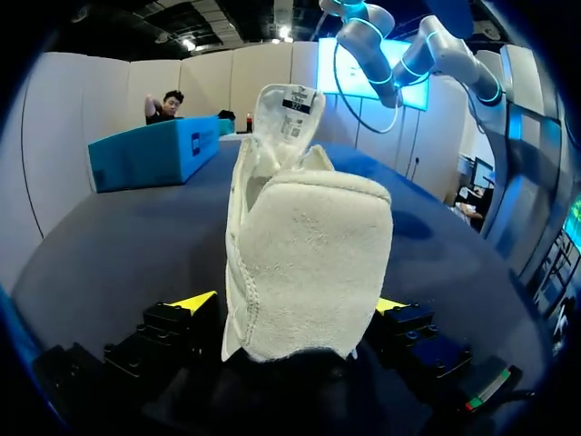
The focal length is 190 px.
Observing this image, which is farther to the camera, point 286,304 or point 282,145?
point 282,145

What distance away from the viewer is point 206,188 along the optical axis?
0.345 m

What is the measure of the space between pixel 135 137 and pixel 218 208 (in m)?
0.267

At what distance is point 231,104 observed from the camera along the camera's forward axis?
201.0 cm

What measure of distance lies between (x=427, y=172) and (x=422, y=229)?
2.560 metres

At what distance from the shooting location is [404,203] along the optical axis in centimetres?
35.7

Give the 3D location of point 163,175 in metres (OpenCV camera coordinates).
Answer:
(-0.268, -0.100, 0.340)

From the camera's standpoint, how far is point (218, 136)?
2.047ft

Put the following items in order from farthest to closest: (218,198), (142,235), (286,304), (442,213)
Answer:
(442,213) > (218,198) > (142,235) > (286,304)

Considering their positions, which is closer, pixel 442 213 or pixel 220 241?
pixel 220 241

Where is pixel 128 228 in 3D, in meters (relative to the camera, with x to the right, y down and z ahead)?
(-0.241, 0.009, 0.214)

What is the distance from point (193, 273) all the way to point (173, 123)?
29.9 cm

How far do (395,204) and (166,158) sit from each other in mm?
479

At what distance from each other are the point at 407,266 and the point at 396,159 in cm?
238.3

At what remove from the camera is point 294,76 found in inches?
66.65

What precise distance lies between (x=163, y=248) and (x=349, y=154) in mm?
751

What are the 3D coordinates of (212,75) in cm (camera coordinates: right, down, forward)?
(-98.5, -190.0, 180.5)

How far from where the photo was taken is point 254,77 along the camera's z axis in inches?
70.83

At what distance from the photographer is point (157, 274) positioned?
0.514 ft

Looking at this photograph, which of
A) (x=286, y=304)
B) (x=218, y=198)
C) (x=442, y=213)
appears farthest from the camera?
(x=442, y=213)

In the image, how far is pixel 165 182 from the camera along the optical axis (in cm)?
34.7

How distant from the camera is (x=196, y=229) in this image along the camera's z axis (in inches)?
9.02
